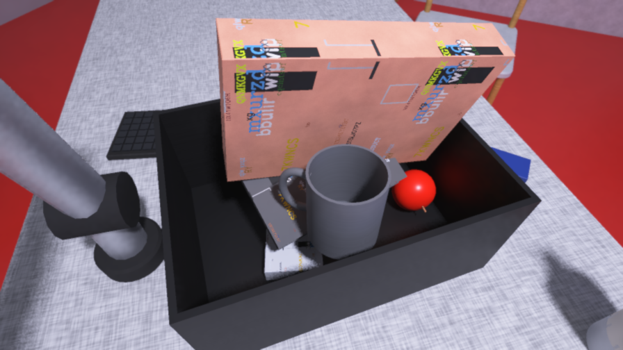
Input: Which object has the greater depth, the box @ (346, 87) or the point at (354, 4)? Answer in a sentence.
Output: The point at (354, 4) lies farther out.
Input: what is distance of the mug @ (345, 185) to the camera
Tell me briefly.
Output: Depth: 43.0 centimetres.
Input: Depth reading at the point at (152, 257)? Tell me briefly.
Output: Maybe 48.7 centimetres.
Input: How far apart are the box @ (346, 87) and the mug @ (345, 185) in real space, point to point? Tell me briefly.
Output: Straight line: 13.7 centimetres.
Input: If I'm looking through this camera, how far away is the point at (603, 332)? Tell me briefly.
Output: Estimated at 41.8 centimetres.
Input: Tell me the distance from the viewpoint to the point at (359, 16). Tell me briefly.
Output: Estimated at 102.6 centimetres.
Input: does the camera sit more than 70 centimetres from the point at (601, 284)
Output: No
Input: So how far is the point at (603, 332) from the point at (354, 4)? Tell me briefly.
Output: Somewhere around 100.7 centimetres.
